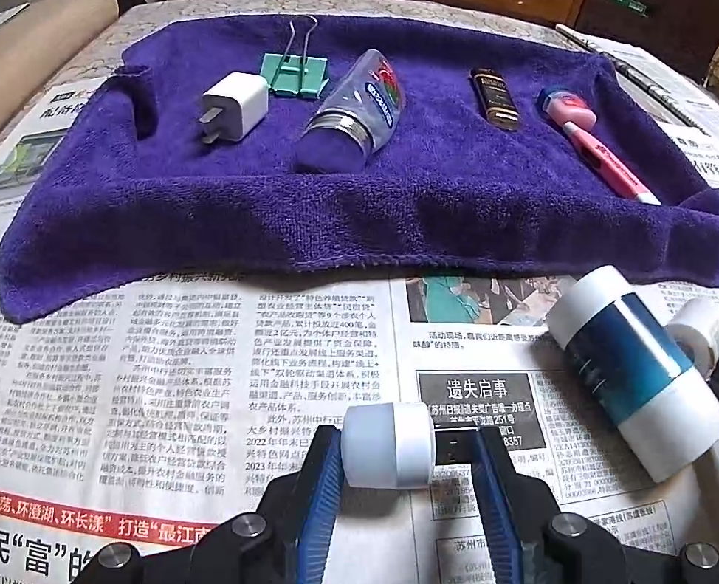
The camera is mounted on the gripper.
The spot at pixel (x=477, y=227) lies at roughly 167 mm from the camera.
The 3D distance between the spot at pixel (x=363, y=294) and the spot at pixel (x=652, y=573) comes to 134 mm.
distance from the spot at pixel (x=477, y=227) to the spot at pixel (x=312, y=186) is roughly 63 mm
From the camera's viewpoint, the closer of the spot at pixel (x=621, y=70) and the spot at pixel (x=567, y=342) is the spot at pixel (x=567, y=342).
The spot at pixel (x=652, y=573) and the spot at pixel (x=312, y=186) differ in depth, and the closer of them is the spot at pixel (x=652, y=573).
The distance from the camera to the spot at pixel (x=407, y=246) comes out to 170 mm.
